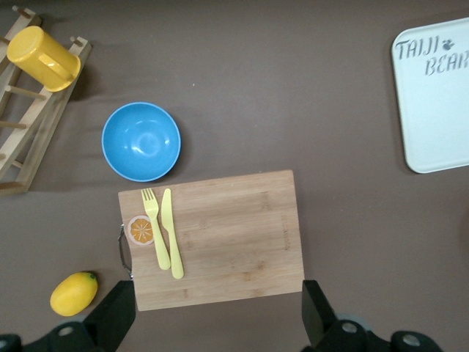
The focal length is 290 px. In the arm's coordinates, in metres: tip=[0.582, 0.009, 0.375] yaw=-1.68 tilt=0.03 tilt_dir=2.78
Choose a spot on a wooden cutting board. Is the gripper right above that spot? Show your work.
Wooden cutting board: pixel (237, 226)
Spot straight below the gripper: (233, 189)
Offset right in the picture ~ 0.005 m
Offset up in the picture ~ -0.072 m
Picture right, in the arm's axes = (cos(yaw), sin(yaw)) = (cos(-1.68), sin(-1.68)) = (-0.109, -0.994)
Picture up, in the arm's axes = (-sin(yaw), cos(yaw)) = (0.994, -0.109)
Move = offset right * picture right + offset up * picture up = 0.005 * (-0.109, -0.994) + (-0.072) * (0.994, -0.109) = (-0.072, 0.003) m
Target = tip + move = (0.582, 0.009) + (-0.072, 0.003) = (0.510, 0.012) m
Distance to move = sqrt((-0.072)**2 + 0.003**2) = 0.072 m
Lined up (within 0.02 m)? 0.072 >= 0.02, so no
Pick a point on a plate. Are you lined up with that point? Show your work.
Plate: pixel (141, 141)
Spot straight below the gripper: (233, 189)
Offset right in the picture ~ -0.168 m
Offset up in the picture ~ 0.093 m
Picture right, in the arm's axes = (cos(yaw), sin(yaw)) = (cos(-1.68), sin(-1.68)) = (-0.109, -0.994)
Picture up, in the arm's axes = (-sin(yaw), cos(yaw)) = (0.994, -0.109)
Move = offset right * picture right + offset up * picture up = -0.168 * (-0.109, -0.994) + 0.093 * (0.994, -0.109) = (0.111, 0.157) m
Target = tip + move = (0.582, 0.009) + (0.111, 0.157) = (0.693, 0.166) m
Distance to move = sqrt(0.111**2 + 0.157**2) = 0.192 m
Lined up (within 0.02 m)? 0.192 >= 0.02, so no
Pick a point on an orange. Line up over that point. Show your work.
Orange: pixel (139, 231)
Spot straight below the gripper: (233, 189)
Offset right in the picture ~ -0.178 m
Offset up in the picture ~ -0.075 m
Picture right, in the arm's axes = (cos(yaw), sin(yaw)) = (cos(-1.68), sin(-1.68)) = (-0.109, -0.994)
Picture up, in the arm's axes = (-sin(yaw), cos(yaw)) = (0.994, -0.109)
Move = offset right * picture right + offset up * picture up = -0.178 * (-0.109, -0.994) + (-0.075) * (0.994, -0.109) = (-0.055, 0.185) m
Target = tip + move = (0.582, 0.009) + (-0.055, 0.185) = (0.527, 0.194) m
Distance to move = sqrt((-0.055)**2 + 0.185**2) = 0.193 m
Lined up to begin with (within 0.02 m)? 0.193 >= 0.02, so no
